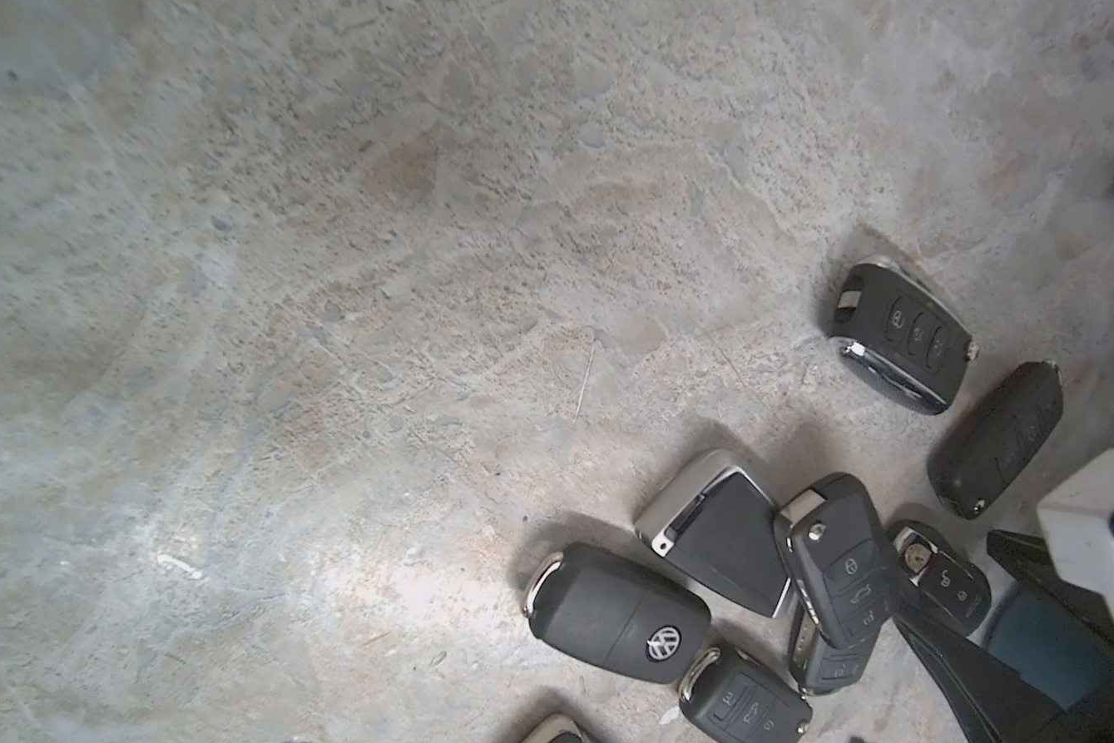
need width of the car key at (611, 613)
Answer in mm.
Maybe 34 millimeters.
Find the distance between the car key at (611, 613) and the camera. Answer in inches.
Close to 6.9 inches.
